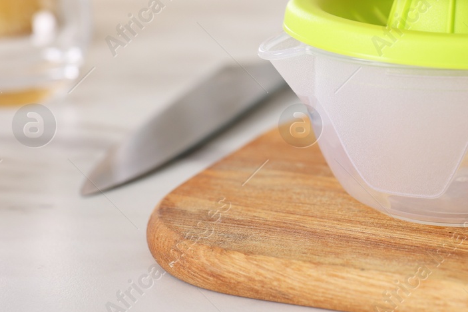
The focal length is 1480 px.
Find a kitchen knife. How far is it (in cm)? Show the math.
Location: (185, 122)
Edge pixels: (80, 191), (272, 67)
Span in pixels = √((272 - 80)² + (191 - 67)²) = 229 px
Physical span ≈ 9.9 cm
Distance = focal length · physical span / span in pixels = 1480 · 9.9 / 229 = 64.0 cm
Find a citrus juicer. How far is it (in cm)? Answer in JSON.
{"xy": [442, 88], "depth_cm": 51.7}
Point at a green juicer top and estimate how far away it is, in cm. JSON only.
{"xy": [462, 26], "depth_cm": 56.8}
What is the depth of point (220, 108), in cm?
65.9
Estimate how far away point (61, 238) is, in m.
0.544
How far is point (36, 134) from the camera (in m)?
0.645
